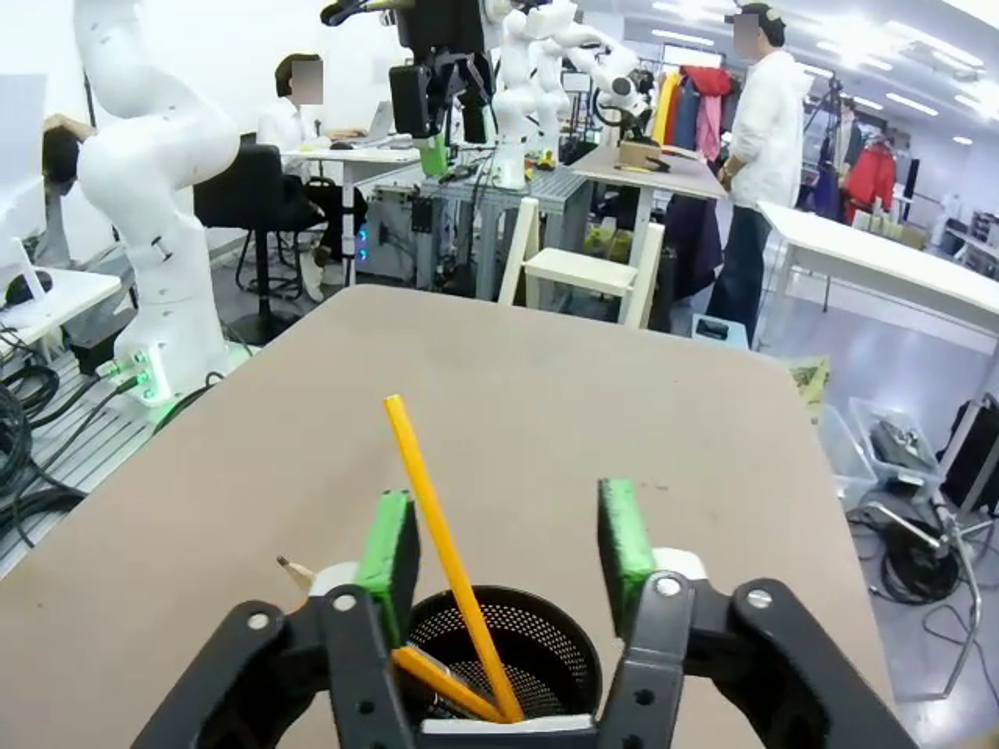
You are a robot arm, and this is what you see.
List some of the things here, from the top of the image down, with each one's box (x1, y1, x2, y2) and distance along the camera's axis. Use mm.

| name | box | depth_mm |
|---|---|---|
| red jacket | [681, 66, 732, 97] | 3454 |
| laptop | [336, 101, 395, 147] | 2493 |
| black office chair | [194, 142, 323, 345] | 2017 |
| red jacket | [844, 142, 896, 223] | 4415 |
| cardboard box | [617, 142, 662, 170] | 2170 |
| white table | [283, 147, 420, 286] | 2222 |
| white table | [571, 147, 726, 267] | 2053 |
| white wooden chair | [498, 198, 663, 329] | 1469 |
| white table | [759, 203, 999, 474] | 1377 |
| cardboard box | [899, 225, 927, 250] | 4487 |
| white table | [0, 268, 122, 356] | 835 |
| blue step stool | [691, 314, 749, 351] | 1774 |
| clear plastic bin | [851, 398, 943, 498] | 2098 |
| clear plastic bin | [818, 404, 877, 512] | 1750 |
| black mesh pen holder | [404, 585, 603, 719] | 218 |

